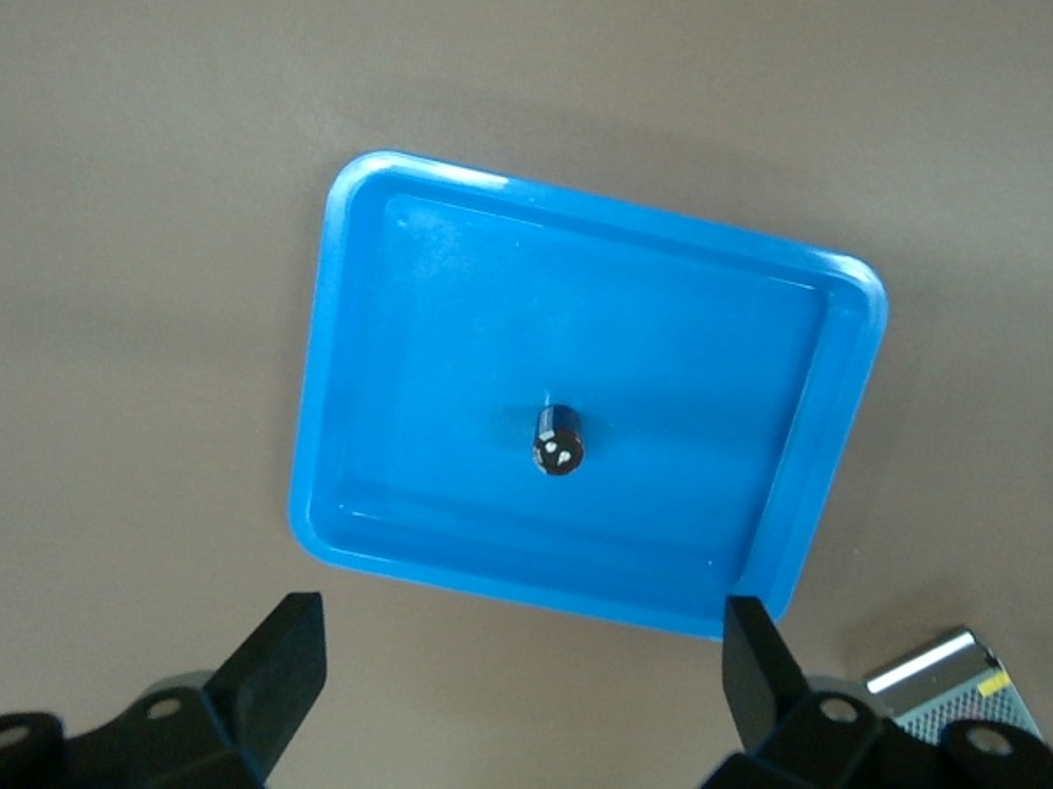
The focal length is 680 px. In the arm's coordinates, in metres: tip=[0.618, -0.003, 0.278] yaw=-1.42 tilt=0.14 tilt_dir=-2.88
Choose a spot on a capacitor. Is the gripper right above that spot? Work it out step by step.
Capacitor: pixel (559, 439)
Spot straight below the gripper: (543, 375)
Error right in the image: about 0.010 m
Error up in the image: about -0.028 m
Image right, in the arm's axes = (cos(yaw), sin(yaw)) = (cos(-1.42), sin(-1.42)) = (0.150, -0.989)
Image up, in the arm's axes = (-sin(yaw), cos(yaw)) = (0.989, 0.150)
Move = error right * image right + error up * image up = 0.010 * (0.150, -0.989) + (-0.028) * (0.989, 0.150) = (-0.026, -0.014) m
Goal = tip + move = (0.618, -0.003) + (-0.026, -0.014) = (0.592, -0.017) m
Length of the move = sqrt((-0.026)^2 + (-0.014)^2) = 0.030 m
Lined up (within 0.02 m)? 0.030 >= 0.02, so no
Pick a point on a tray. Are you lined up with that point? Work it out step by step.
Tray: pixel (405, 228)
Spot straight below the gripper: (543, 375)
Error right in the image: about -0.081 m
Error up in the image: about 0.093 m
Image right, in the arm's axes = (cos(yaw), sin(yaw)) = (cos(-1.42), sin(-1.42)) = (0.150, -0.989)
Image up, in the arm's axes = (-sin(yaw), cos(yaw)) = (0.989, 0.150)
Move = error right * image right + error up * image up = -0.081 * (0.150, -0.989) + 0.093 * (0.989, 0.150) = (0.080, 0.094) m
Goal = tip + move = (0.618, -0.003) + (0.080, 0.094) = (0.698, 0.091) m
Length of the move = sqrt(0.080^2 + 0.094^2) = 0.123 m
Lined up (within 0.02 m)? 0.123 >= 0.02, so no
